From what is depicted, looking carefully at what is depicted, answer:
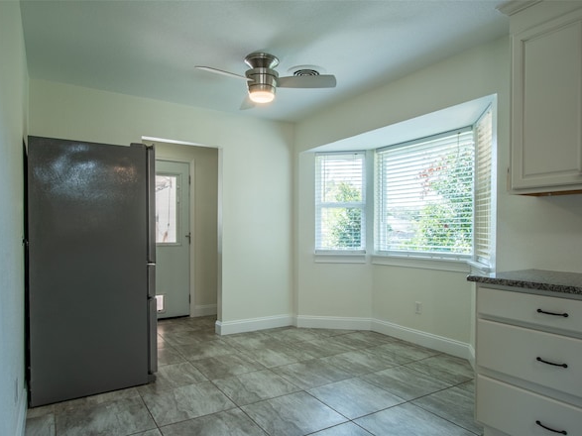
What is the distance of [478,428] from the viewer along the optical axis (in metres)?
2.17

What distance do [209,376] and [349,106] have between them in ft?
9.20

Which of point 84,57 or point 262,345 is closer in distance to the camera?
point 84,57

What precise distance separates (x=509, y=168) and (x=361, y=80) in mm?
1548

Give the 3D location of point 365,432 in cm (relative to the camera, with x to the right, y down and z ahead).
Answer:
(42, 122, 214)

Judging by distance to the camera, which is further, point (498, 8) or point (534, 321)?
point (498, 8)

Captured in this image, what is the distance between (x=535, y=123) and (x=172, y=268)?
13.9 ft

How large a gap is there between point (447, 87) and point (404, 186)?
131cm

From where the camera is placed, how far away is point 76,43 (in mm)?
2576

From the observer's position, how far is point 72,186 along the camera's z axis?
260 centimetres

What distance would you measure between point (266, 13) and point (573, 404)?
2.51m

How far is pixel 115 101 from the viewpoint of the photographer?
3514 mm

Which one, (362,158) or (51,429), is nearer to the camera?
(51,429)

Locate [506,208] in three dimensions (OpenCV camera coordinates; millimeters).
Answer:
(1406, -62, 2463)

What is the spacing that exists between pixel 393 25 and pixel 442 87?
2.57 ft

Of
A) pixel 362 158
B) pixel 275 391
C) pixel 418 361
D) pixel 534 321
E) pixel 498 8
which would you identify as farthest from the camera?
pixel 362 158

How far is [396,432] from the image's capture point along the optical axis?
84.3 inches

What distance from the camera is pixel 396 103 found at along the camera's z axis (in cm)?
328

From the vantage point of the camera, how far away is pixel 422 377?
291 centimetres

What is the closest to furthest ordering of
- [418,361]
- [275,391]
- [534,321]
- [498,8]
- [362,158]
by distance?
[534,321] < [498,8] < [275,391] < [418,361] < [362,158]

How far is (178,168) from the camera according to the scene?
16.2 ft

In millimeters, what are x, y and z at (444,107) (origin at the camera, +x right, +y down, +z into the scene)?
(1177, -848, 2885)

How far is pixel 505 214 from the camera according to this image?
2.46 meters
